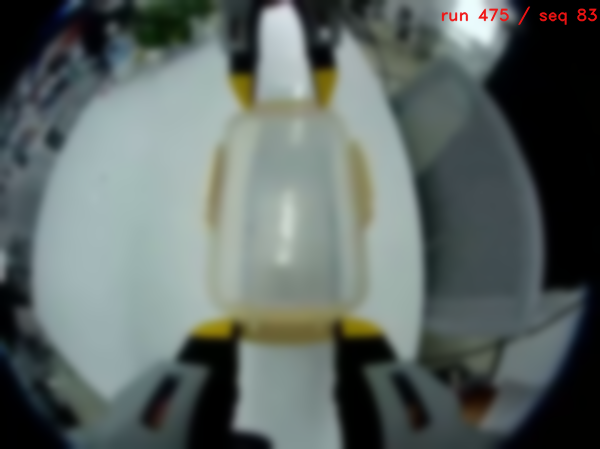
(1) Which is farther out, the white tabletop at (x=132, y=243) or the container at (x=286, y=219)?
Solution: the white tabletop
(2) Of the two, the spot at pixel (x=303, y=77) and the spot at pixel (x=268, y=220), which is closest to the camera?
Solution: the spot at pixel (x=268, y=220)
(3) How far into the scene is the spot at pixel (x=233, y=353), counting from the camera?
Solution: 7 centimetres
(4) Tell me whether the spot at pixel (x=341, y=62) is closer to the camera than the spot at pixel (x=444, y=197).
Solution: no
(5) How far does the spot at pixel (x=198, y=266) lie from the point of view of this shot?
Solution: 23 centimetres
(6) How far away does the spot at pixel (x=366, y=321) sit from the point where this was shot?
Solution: 10 centimetres
